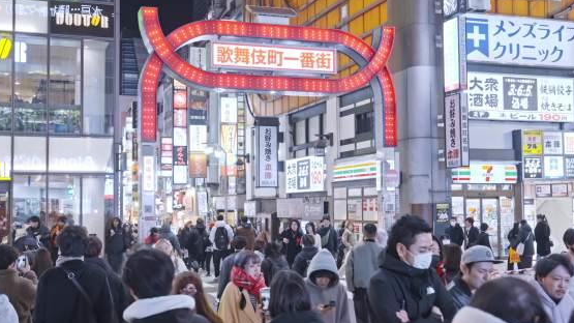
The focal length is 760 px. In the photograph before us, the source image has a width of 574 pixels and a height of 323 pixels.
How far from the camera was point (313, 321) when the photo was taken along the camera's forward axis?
4.37m

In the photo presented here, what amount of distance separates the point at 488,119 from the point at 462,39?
4313mm

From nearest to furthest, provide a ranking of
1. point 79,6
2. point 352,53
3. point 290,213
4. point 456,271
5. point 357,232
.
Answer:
point 456,271 < point 352,53 < point 79,6 < point 357,232 < point 290,213

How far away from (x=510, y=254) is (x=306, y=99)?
67.3 feet

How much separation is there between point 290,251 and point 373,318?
14.9m

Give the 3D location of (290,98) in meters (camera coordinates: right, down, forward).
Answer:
(0.17, -3.40, 41.22)

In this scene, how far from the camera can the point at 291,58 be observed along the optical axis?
74.2 ft

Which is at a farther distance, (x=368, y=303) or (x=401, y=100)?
(x=401, y=100)

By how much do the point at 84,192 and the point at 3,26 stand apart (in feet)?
21.4

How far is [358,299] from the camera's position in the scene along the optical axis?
9.76 m

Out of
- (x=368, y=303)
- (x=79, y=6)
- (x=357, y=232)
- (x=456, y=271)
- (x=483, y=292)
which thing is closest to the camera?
(x=483, y=292)

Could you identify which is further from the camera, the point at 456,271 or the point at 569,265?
the point at 456,271

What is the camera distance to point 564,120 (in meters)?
29.8

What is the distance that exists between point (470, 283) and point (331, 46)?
58.2 ft

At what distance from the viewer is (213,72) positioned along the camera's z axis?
21.8 metres

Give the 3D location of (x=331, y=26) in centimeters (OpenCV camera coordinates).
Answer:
(216, -655, 3674)

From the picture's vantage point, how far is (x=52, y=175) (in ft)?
90.2

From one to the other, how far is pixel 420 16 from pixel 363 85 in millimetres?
6481

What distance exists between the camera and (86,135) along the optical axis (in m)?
27.9

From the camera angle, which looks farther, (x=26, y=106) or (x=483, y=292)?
(x=26, y=106)

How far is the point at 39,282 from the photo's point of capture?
6.02 meters

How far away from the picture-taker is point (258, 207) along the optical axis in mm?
46047

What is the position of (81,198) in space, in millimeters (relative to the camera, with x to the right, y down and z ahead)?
(-7574, 1351, 27958)
